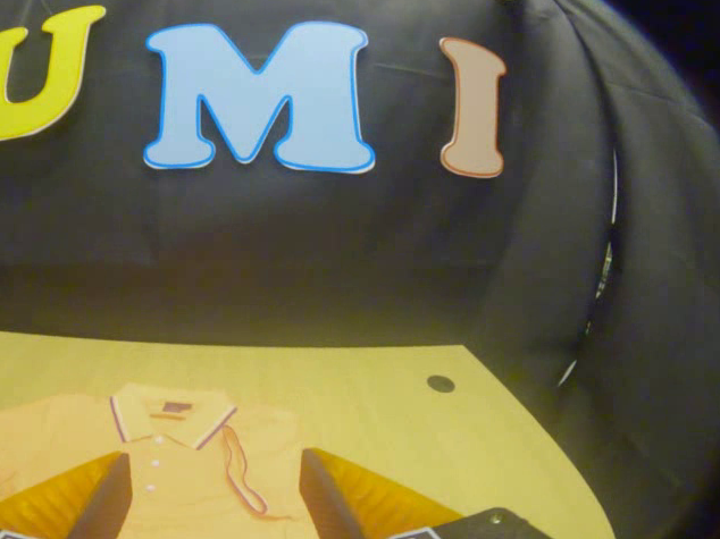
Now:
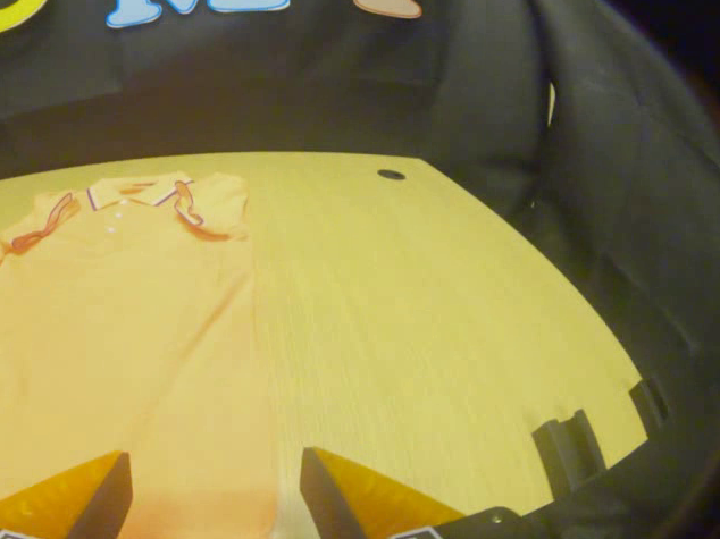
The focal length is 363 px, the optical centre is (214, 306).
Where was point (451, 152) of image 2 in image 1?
[496, 336]
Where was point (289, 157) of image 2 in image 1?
[335, 356]
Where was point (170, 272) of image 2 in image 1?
out of view
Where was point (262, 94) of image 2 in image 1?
[318, 282]
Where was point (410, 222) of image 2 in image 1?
[463, 469]
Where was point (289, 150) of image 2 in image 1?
[334, 343]
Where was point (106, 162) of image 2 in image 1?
[127, 338]
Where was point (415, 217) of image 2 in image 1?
[467, 458]
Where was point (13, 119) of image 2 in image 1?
[21, 264]
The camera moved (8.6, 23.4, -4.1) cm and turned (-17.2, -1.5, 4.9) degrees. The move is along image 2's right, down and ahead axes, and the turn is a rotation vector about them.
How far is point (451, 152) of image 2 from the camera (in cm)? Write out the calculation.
Match in image 1: (496, 336)
Lens distortion: too large to triangulate
Depth by eye ≈ 60.7 cm
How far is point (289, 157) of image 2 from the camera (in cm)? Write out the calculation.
Match in image 1: (335, 356)
Lens distortion: too large to triangulate
Depth by eye ≈ 66.0 cm
